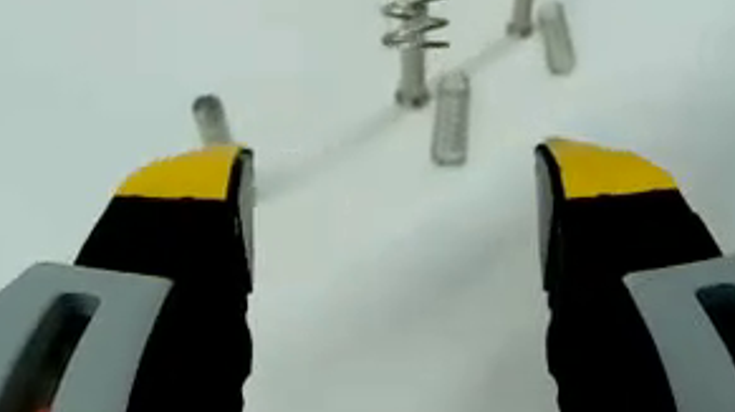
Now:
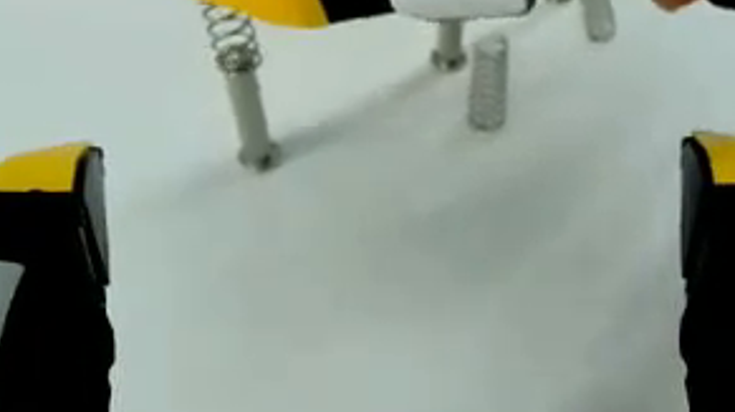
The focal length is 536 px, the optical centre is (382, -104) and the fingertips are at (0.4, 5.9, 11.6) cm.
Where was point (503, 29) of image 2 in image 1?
[465, 66]
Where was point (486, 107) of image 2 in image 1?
[449, 143]
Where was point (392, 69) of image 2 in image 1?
[357, 110]
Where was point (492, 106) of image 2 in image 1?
[456, 141]
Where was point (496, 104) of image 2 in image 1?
[459, 140]
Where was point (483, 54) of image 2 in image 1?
[446, 91]
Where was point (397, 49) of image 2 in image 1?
[364, 89]
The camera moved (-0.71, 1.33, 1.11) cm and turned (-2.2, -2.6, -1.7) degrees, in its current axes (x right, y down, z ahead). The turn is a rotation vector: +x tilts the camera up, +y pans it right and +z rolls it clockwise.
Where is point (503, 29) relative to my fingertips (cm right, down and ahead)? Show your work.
In image 1: (465, 66)
Lens distortion: small
Corrected for the turn = (465, 66) rotated by (2.2, 2.6, 1.7) degrees = (484, 48)
Disparity in x = 484 - 503 = -19 px
Pixels from centre = 484 - 382 = 102 px
Depth = (focal length · move right - pixels from centre · move ahead) / disparity = (536 · (-0.71) - 102 · 1.11) / (-19) = (-380.56 - 113.22) / (-19) = -493.78 / (-19) = 26.0 cm
Right of the camera ≈ 6.1 cm
Down from the camera ≈ 6.7 cm
From the fingertips = (right, down, depth) - fingertips = (6.1, 6.7, 26.0) - (0.4, 5.9, 11.6) = (5.7, 0.8, 14.4) cm
If I closed now, would that point be between the fingertips? no
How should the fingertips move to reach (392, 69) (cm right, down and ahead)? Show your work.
In image 1: (357, 110)
Lens distortion: too large to triangulate
Depth by eye ≈ 24.3 cm
Right of the camera ≈ 0.5 cm
Down from the camera ≈ 8.1 cm
From the fingertips = (right, down, depth) - fingertips = (0.5, 8.1, 24.3) - (0.4, 5.9, 11.6) = (0.1, 2.2, 12.7) cm
If I closed now, would that point be between the fingertips? no
